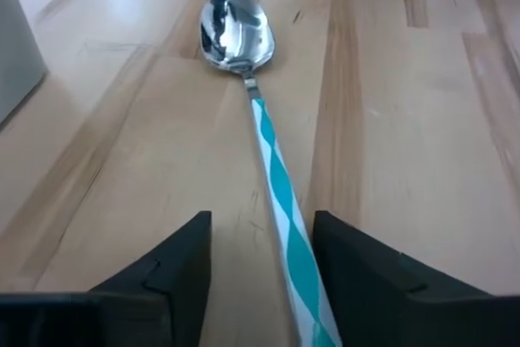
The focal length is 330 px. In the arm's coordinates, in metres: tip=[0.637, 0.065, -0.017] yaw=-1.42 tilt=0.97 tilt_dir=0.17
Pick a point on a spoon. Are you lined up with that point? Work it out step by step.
Spoon: pixel (269, 150)
Spot straight below the gripper: (263, 230)
Gap right in the picture ~ 0.003 m
Gap up in the picture ~ 0.031 m
Picture right, in the arm's axes = (cos(yaw), sin(yaw)) = (cos(-1.42), sin(-1.42)) = (0.150, -0.989)
Picture up, in the arm's axes = (-sin(yaw), cos(yaw)) = (0.989, 0.150)
Move = gap right * picture right + gap up * picture up = 0.003 * (0.150, -0.989) + 0.031 * (0.989, 0.150) = (0.031, 0.002) m
Target = tip + move = (0.637, 0.065) + (0.031, 0.002) = (0.668, 0.067) m
Length of the move = sqrt(0.031**2 + 0.002**2) = 0.031 m
Lined up (within 0.02 m)? 0.031 >= 0.02, so no
